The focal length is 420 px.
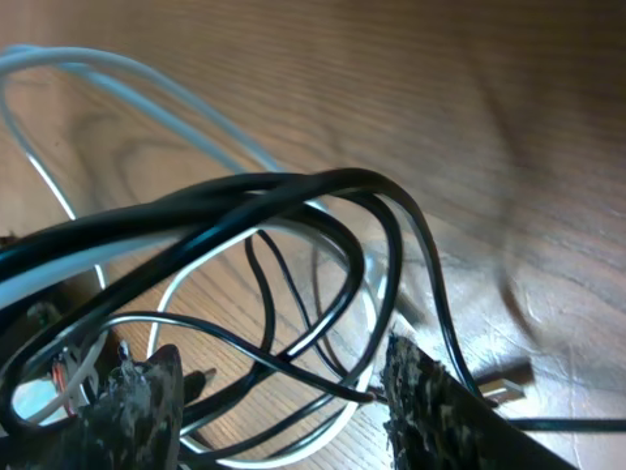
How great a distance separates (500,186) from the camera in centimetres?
17.7

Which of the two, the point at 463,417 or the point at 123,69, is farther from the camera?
the point at 123,69

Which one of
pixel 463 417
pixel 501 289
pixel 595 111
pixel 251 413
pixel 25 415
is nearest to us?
pixel 463 417

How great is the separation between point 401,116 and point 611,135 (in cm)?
7.9

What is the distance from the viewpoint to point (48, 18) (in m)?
0.41

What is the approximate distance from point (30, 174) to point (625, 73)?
529mm

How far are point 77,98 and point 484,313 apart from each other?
1.278 feet

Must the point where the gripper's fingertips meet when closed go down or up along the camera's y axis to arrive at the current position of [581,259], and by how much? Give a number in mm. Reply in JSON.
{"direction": "up", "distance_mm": 26}

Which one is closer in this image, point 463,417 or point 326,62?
point 463,417

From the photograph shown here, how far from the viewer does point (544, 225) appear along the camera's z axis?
169mm

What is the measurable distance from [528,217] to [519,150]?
2.6 centimetres

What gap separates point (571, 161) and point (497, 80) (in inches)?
1.66

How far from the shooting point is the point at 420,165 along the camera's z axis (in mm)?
195

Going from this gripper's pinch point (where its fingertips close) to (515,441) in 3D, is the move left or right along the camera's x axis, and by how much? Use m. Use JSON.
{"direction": "right", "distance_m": 0.036}

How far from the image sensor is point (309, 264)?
23.5 centimetres

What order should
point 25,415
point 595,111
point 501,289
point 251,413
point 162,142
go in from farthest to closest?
point 25,415 > point 162,142 > point 251,413 > point 501,289 > point 595,111

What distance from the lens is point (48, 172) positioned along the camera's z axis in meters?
0.43

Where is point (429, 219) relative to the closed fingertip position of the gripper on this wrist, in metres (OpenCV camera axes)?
(0.061, -0.041, 0.100)

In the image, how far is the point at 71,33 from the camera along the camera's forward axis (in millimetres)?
380

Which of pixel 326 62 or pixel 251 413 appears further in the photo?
pixel 251 413

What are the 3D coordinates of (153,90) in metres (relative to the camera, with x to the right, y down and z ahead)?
(-0.121, -0.109, 0.309)

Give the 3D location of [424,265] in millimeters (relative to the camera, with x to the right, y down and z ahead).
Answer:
(50, 14, 197)

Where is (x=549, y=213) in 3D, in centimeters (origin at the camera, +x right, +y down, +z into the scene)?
(8.9, -0.8, 16.8)

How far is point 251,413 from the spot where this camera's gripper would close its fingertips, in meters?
0.20

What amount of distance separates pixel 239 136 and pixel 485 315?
0.536 ft

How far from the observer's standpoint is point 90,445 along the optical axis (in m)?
0.06

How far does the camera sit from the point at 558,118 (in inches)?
6.46
